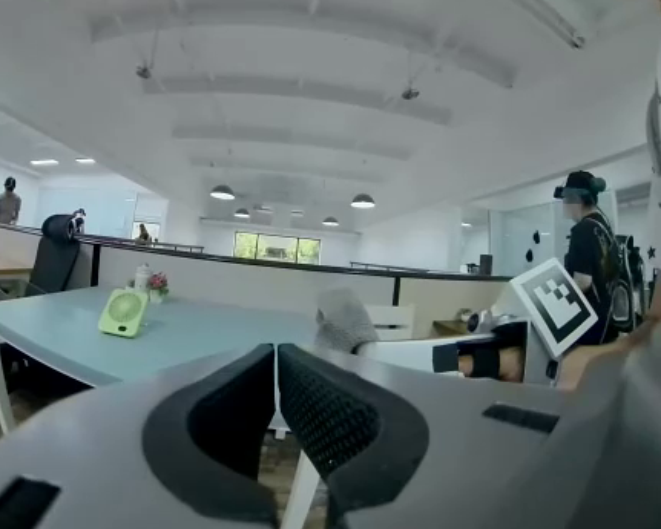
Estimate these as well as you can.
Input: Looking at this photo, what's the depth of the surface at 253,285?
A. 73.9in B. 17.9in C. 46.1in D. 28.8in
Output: C
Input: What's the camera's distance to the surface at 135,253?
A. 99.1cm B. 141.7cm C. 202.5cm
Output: A
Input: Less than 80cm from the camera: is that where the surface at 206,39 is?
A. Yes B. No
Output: B
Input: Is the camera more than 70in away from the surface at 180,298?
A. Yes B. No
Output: B
